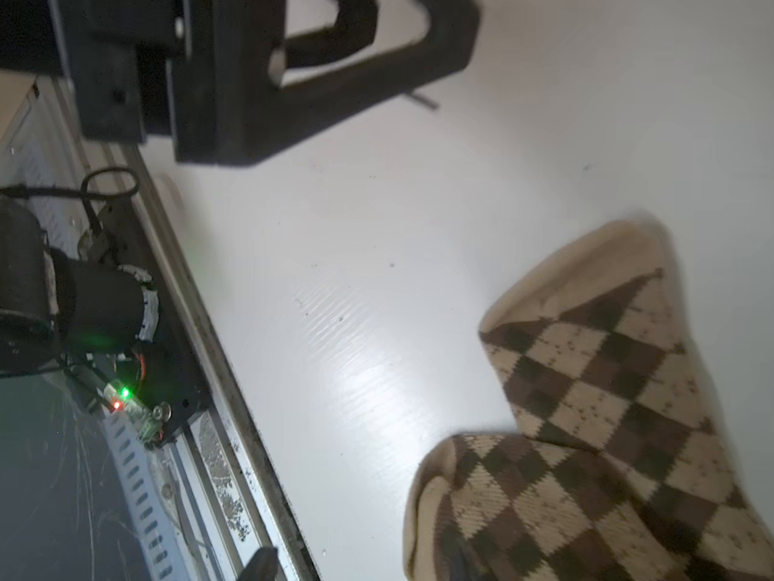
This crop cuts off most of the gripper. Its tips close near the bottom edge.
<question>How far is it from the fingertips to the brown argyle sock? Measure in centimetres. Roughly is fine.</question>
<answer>Approximately 14 centimetres.</answer>
